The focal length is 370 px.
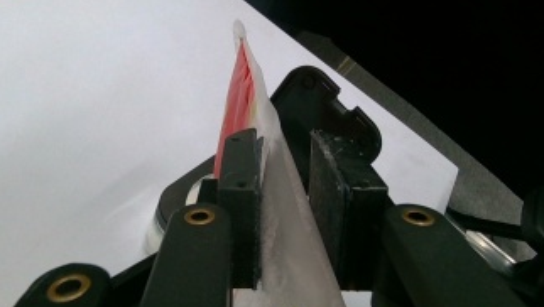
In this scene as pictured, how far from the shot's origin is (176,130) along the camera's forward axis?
34.5 centimetres

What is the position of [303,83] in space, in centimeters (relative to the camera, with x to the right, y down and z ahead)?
(1.9, -4.2, 22.4)

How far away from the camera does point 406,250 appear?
6.7 cm

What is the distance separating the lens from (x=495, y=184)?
1585 mm

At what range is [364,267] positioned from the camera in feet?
0.274

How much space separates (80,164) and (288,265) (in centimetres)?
26.7

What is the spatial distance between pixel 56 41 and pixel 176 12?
13.7 centimetres

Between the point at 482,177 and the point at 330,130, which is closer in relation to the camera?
the point at 330,130

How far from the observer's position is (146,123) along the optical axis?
0.335m

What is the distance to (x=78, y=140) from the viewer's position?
0.988 feet

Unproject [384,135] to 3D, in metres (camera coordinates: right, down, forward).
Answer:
(0.135, -0.021, 0.454)

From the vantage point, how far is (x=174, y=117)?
0.351 metres

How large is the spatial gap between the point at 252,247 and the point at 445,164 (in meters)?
0.450

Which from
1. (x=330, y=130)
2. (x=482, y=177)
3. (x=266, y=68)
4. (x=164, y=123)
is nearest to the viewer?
(x=330, y=130)

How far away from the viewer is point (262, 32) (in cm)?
46.1

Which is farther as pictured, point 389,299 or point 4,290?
point 4,290

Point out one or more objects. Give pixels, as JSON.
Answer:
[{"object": "pouch", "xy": [242, 96]}]

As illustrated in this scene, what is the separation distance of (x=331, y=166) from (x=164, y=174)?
0.829 feet
